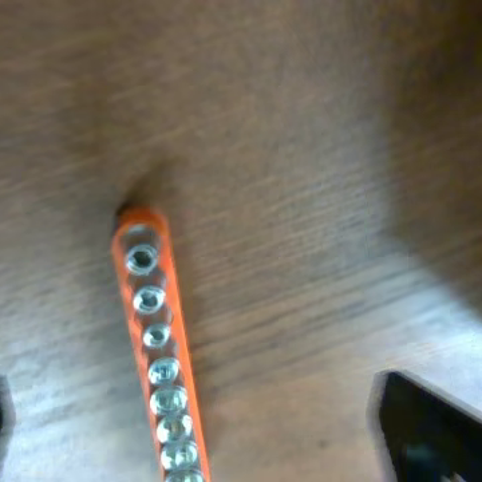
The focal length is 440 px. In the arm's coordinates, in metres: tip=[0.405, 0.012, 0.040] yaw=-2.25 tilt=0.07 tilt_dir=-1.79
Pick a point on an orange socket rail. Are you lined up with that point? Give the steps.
Orange socket rail: pixel (143, 259)
Going straight down, the gripper lands at: (182, 299)
Error right in the image ~ -0.011 m
Error up in the image ~ 0.017 m
Image right, in the arm's axes = (cos(yaw), sin(yaw)) = (cos(-2.25), sin(-2.25)) = (-0.628, -0.778)
Image up, in the arm's axes = (-sin(yaw), cos(yaw)) = (0.778, -0.628)
Move = error right * image right + error up * image up = -0.011 * (-0.628, -0.778) + 0.017 * (0.778, -0.628) = (0.020, -0.002) m
Goal = tip + move = (0.405, 0.012) + (0.020, -0.002) = (0.425, 0.010) m
Length of the move = sqrt(0.020**2 + (-0.002)**2) = 0.02010 m
Lined up (within 0.02 m)? 0.02010 >= 0.02, so no
